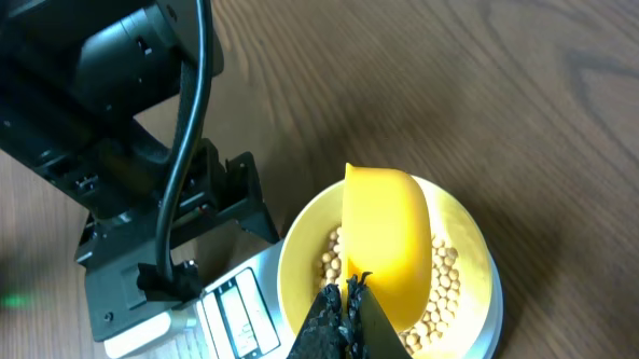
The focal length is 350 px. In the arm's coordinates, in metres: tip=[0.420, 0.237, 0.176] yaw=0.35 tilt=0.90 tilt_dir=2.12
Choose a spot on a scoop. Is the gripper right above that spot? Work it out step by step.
Scoop: at (387, 235)
Spot straight below the gripper: (392, 346)
Offset right in the image ≈ 0.015 m
Offset up in the image ≈ 0.026 m
Image right, in the arm's axes = (cos(yaw), sin(yaw)) = (cos(0.35), sin(0.35)) = (0.939, 0.343)
Image up, in the arm's axes = (-sin(yaw), cos(yaw)) = (-0.343, 0.939)
Move = offset right * image right + offset up * image up = 0.015 * (0.939, 0.343) + 0.026 * (-0.343, 0.939) = (0.005, 0.030) m
New position = tip + move = (0.420, 0.237) + (0.005, 0.030) = (0.425, 0.267) m
Distance to move = sqrt(0.005^2 + 0.030^2) = 0.030 m
Lined up (within 0.02 m)? 0.030 >= 0.02, so no
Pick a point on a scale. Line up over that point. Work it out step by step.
Scale: at (248, 335)
Spot straight below the gripper: (392, 346)
Offset right in the image ≈ -0.108 m
Offset up in the image ≈ 0.007 m
Image right, in the arm's axes = (cos(yaw), sin(yaw)) = (cos(0.35), sin(0.35)) = (0.939, 0.343)
Image up, in the arm's axes = (-sin(yaw), cos(yaw)) = (-0.343, 0.939)
Move = offset right * image right + offset up * image up = -0.108 * (0.939, 0.343) + 0.007 * (-0.343, 0.939) = (-0.104, -0.030) m
New position = tip + move = (0.420, 0.237) + (-0.104, -0.030) = (0.316, 0.207) m
Distance to move = sqrt((-0.104)^2 + (-0.030)^2) = 0.108 m
Lined up before the move (within 0.02 m)? 0.108 >= 0.02, so no
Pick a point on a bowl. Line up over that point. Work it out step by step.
Bowl: at (452, 224)
Spot straight below the gripper: (392, 346)
Offset right in the image ≈ 0.045 m
Offset up in the image ≈ 0.061 m
Image right, in the arm's axes = (cos(yaw), sin(yaw)) = (cos(0.35), sin(0.35)) = (0.939, 0.343)
Image up, in the arm's axes = (-sin(yaw), cos(yaw)) = (-0.343, 0.939)
Move = offset right * image right + offset up * image up = 0.045 * (0.939, 0.343) + 0.061 * (-0.343, 0.939) = (0.021, 0.073) m
New position = tip + move = (0.420, 0.237) + (0.021, 0.073) = (0.441, 0.310) m
Distance to move = sqrt(0.021^2 + 0.073^2) = 0.076 m
Lined up before the move (within 0.02 m)? 0.076 >= 0.02, so no
